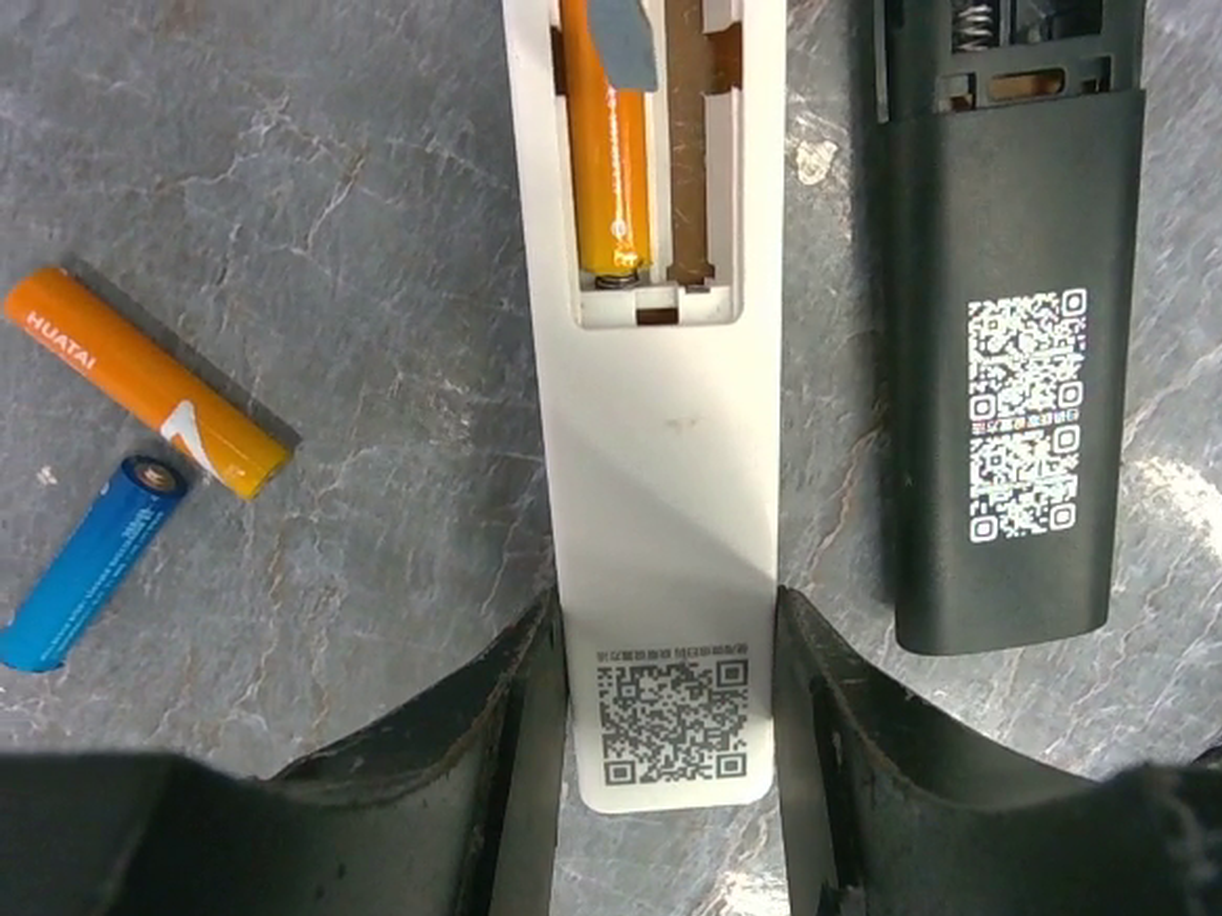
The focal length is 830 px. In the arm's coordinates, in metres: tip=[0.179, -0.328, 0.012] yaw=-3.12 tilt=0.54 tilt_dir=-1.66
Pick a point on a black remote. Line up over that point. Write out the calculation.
Black remote: at (1017, 357)
Spot straight below the gripper: (670, 612)
Gap right in the picture ≈ 0.054 m
Gap up in the picture ≈ 0.047 m
Picture right, in the arm's axes = (cos(yaw), sin(yaw)) = (cos(-3.12), sin(-3.12)) = (-1.000, -0.022)
Picture up, in the arm's axes = (-sin(yaw), cos(yaw)) = (0.022, -1.000)
Move = gap right · picture right + gap up · picture up = 0.054 · (-1.000, -0.022) + 0.047 · (0.022, -1.000) = (-0.053, -0.048) m
New position = tip + move = (0.179, -0.328) + (-0.053, -0.048) = (0.126, -0.376) m
Distance to move = √((-0.053)² + (-0.048)²) = 0.072 m
Lined up already (within 0.02 m)? 0.072 ≥ 0.02, so no
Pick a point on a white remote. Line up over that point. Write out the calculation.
White remote: at (667, 483)
Spot straight below the gripper: (670, 612)
Gap right in the picture ≈ -0.001 m
Gap up in the picture ≈ 0.030 m
Picture right, in the arm's axes = (cos(yaw), sin(yaw)) = (cos(-3.12), sin(-3.12)) = (-1.000, -0.022)
Picture up, in the arm's axes = (-sin(yaw), cos(yaw)) = (0.022, -1.000)
Move = gap right · picture right + gap up · picture up = -0.001 · (-1.000, -0.022) + 0.030 · (0.022, -1.000) = (0.002, -0.030) m
New position = tip + move = (0.179, -0.328) + (0.002, -0.030) = (0.181, -0.358) m
Distance to move = √(0.002² + (-0.030)²) = 0.030 m
Lined up already (within 0.02 m)? 0.030 ≥ 0.02, so no
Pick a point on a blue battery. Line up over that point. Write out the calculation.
Blue battery: at (95, 562)
Spot straight below the gripper: (670, 612)
Gap right in the picture ≈ -0.095 m
Gap up in the picture ≈ 0.015 m
Picture right, in the arm's axes = (cos(yaw), sin(yaw)) = (cos(-3.12), sin(-3.12)) = (-1.000, -0.022)
Picture up, in the arm's axes = (-sin(yaw), cos(yaw)) = (0.022, -1.000)
Move = gap right · picture right + gap up · picture up = -0.095 · (-1.000, -0.022) + 0.015 · (0.022, -1.000) = (0.095, -0.013) m
New position = tip + move = (0.179, -0.328) + (0.095, -0.013) = (0.274, -0.341) m
Distance to move = √(0.095² + (-0.013)²) = 0.096 m
Lined up already (within 0.02 m)? 0.096 ≥ 0.02, so no
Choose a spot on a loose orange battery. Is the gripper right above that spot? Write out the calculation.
Loose orange battery: at (147, 382)
Spot straight below the gripper: (670, 612)
Gap right in the picture ≈ -0.079 m
Gap up in the picture ≈ 0.045 m
Picture right, in the arm's axes = (cos(yaw), sin(yaw)) = (cos(-3.12), sin(-3.12)) = (-1.000, -0.022)
Picture up, in the arm's axes = (-sin(yaw), cos(yaw)) = (0.022, -1.000)
Move = gap right · picture right + gap up · picture up = -0.079 · (-1.000, -0.022) + 0.045 · (0.022, -1.000) = (0.080, -0.043) m
New position = tip + move = (0.179, -0.328) + (0.080, -0.043) = (0.259, -0.371) m
Distance to move = √(0.080² + (-0.043)²) = 0.091 m
Lined up (within 0.02 m)? 0.091 ≥ 0.02, so no
